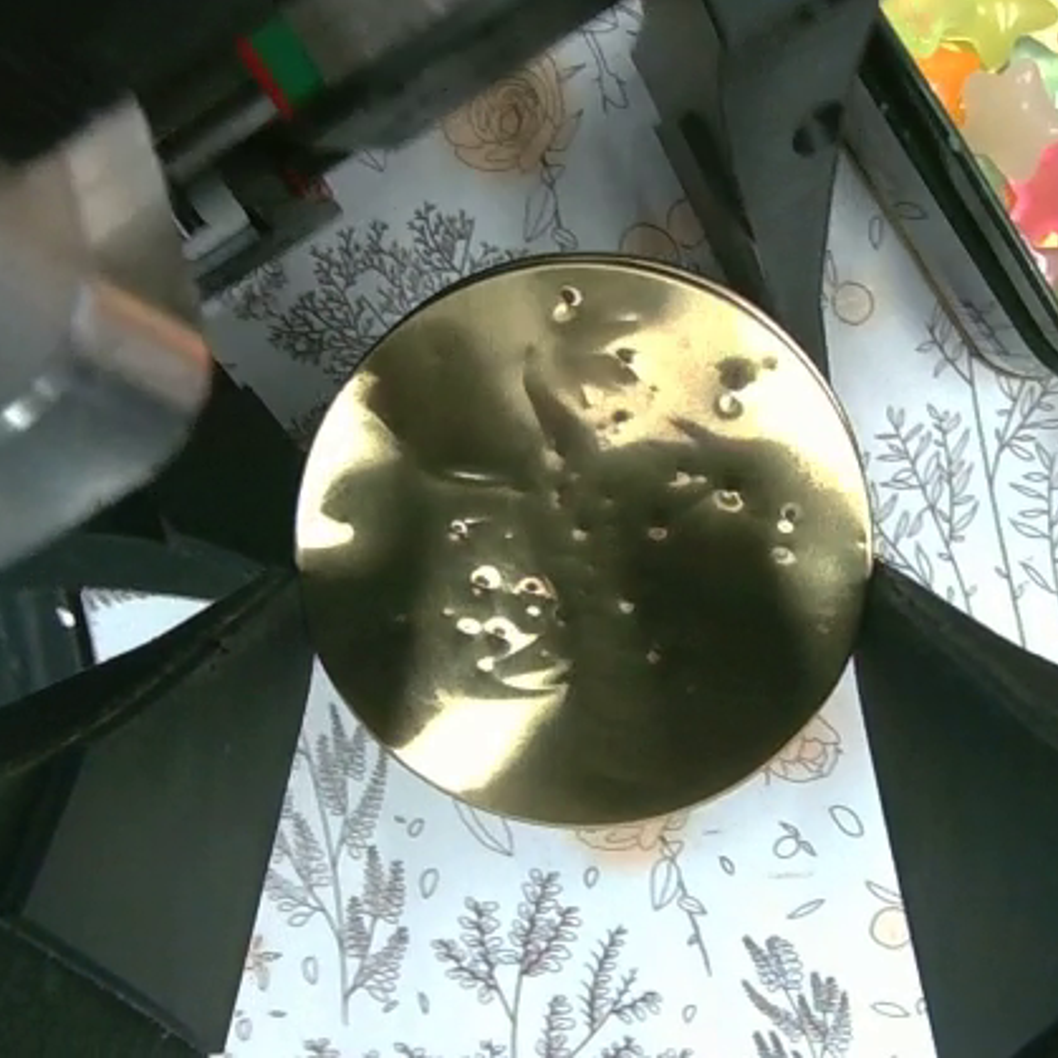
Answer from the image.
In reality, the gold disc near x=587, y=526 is 8 cm wide.
